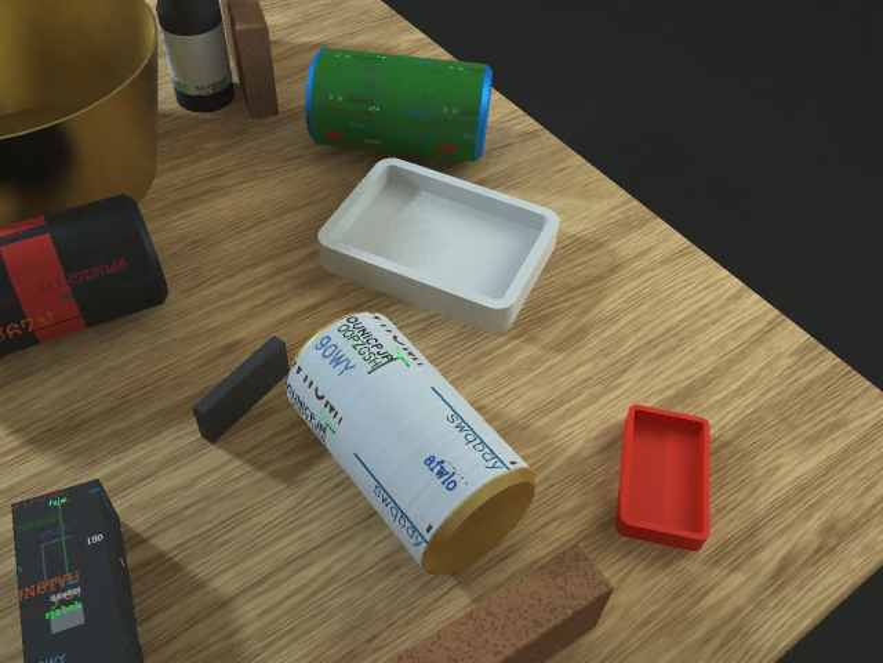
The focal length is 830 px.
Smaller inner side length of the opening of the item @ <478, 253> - 8.2cm
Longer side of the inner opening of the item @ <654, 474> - 6.7cm
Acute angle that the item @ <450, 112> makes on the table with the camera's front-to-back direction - 86 degrees
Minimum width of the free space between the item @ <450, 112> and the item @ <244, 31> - 3.4cm
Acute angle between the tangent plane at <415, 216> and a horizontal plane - 0 degrees
